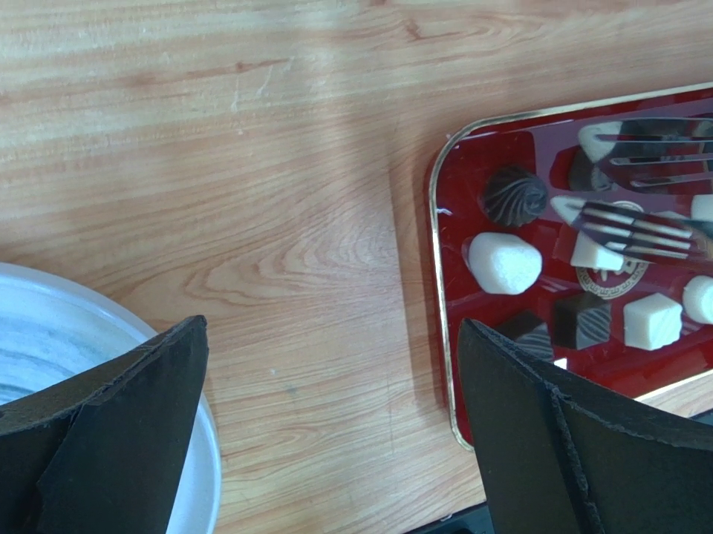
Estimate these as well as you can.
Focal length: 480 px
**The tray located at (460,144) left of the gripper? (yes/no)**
no

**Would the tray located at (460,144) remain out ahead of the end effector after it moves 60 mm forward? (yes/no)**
yes

